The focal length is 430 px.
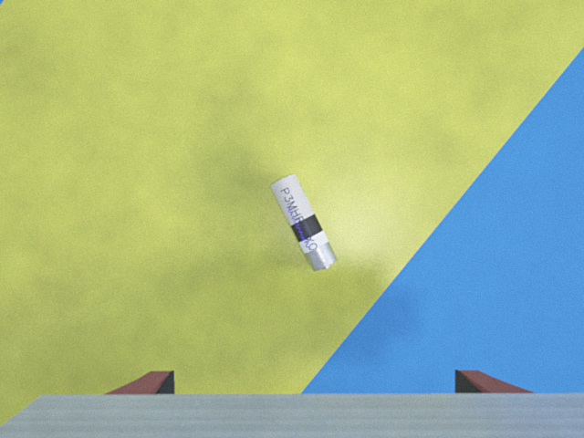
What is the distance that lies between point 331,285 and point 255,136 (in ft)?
0.295

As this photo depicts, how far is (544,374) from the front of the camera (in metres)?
0.232

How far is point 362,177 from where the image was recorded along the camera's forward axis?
23.1cm

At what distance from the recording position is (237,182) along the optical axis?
0.764ft

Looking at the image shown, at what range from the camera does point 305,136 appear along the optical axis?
0.232 m

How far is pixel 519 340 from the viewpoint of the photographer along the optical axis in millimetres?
232

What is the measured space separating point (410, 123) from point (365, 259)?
0.076m

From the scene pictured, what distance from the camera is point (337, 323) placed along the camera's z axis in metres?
0.233

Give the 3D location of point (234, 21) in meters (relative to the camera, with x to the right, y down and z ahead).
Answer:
(-0.031, -0.106, 0.232)

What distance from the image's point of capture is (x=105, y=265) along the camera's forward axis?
0.235 metres

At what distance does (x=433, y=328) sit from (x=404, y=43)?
153mm

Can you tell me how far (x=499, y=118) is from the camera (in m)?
0.230

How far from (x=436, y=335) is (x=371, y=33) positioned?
0.541 feet

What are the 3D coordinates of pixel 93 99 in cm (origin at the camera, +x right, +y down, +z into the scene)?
(-10.7, -6.5, 23.4)
